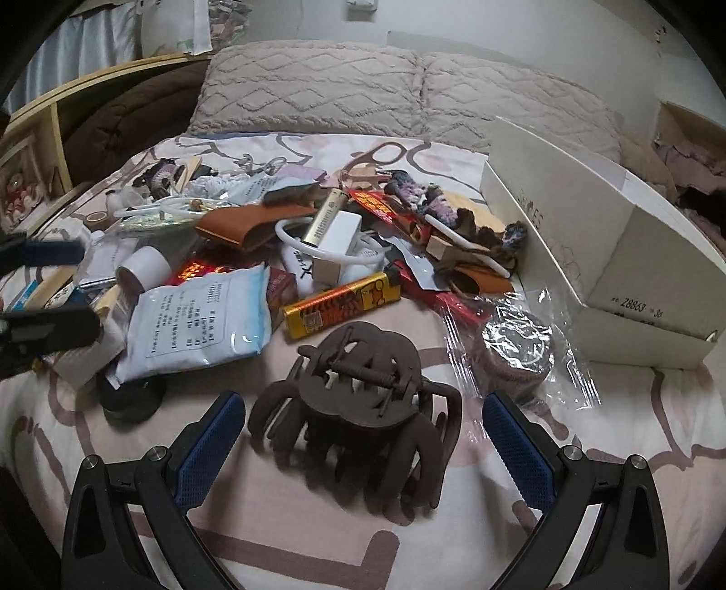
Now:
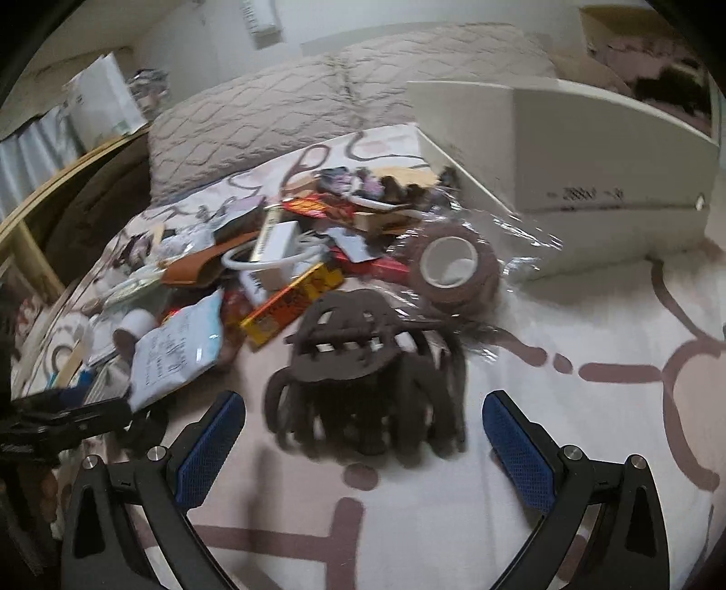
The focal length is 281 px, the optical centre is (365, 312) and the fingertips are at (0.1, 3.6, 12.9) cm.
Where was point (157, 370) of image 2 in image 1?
[171, 340]
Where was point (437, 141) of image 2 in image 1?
[512, 189]
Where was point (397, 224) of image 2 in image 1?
[466, 263]
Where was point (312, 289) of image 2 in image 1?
[369, 298]
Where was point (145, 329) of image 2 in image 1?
[156, 276]
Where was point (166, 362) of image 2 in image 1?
[185, 334]
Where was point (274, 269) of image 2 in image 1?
[335, 263]
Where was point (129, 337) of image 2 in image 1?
[135, 281]
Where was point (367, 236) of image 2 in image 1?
[438, 265]
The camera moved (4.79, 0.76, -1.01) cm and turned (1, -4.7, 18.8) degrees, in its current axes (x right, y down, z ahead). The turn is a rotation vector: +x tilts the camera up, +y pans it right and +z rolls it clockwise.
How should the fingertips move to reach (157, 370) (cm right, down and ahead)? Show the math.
In image 1: (171, 340)
Lens distortion: too large to triangulate
Estimated depth ≈ 13.4 cm
Right of the camera ≈ -12.7 cm
Down from the camera ≈ 3.5 cm
Offset = (right, down, depth) − fingertips = (-12.7, 3.5, 13.4) − (0.1, 3.6, 12.9) = (-12.8, -0.1, 0.5) cm
Between the fingers? no
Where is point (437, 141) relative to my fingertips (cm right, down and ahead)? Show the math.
In image 1: (512, 189)
Lens distortion: too large to triangulate
Estimated depth ≈ 24.2 cm
Right of the camera ≈ 7.4 cm
Down from the camera ≈ -17.6 cm
Offset = (right, down, depth) − fingertips = (7.4, -17.6, 24.2) − (0.1, 3.6, 12.9) = (7.3, -21.2, 11.3) cm
Between the fingers? no
